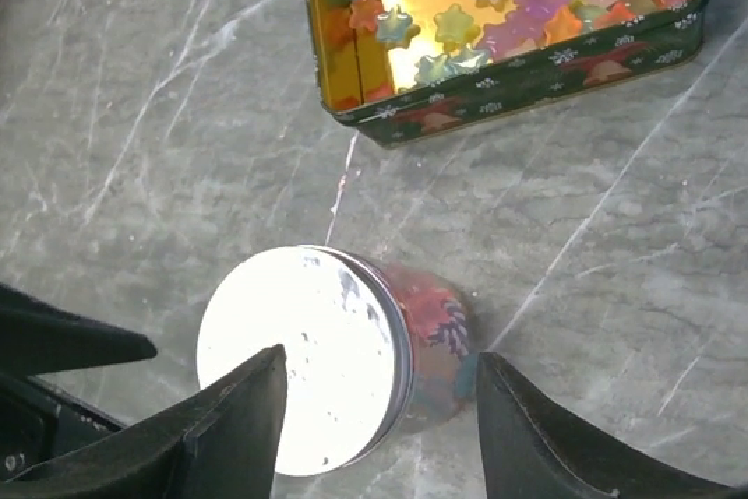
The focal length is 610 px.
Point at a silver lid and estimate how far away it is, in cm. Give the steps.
Location: (293, 302)
Opposite edges: (232, 273), (376, 438)
Span in pixels = sqrt((376 - 232)**2 + (438 - 273)**2) = 219 px
Physical span ~ 8.3 cm
Depth = focal length * physical span / span in pixels = 610 * 8.3 / 219 = 23.1 cm
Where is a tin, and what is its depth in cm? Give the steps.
Location: (363, 317)
Opposite edges: (289, 246), (379, 444)
Span in pixels = sqrt((379 - 289)**2 + (444 - 246)**2) = 217 px
Physical span ~ 7.8 cm
Depth = focal length * physical span / span in pixels = 610 * 7.8 / 217 = 21.9 cm
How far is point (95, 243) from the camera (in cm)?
42.0
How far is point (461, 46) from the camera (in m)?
0.307
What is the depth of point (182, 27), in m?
0.399
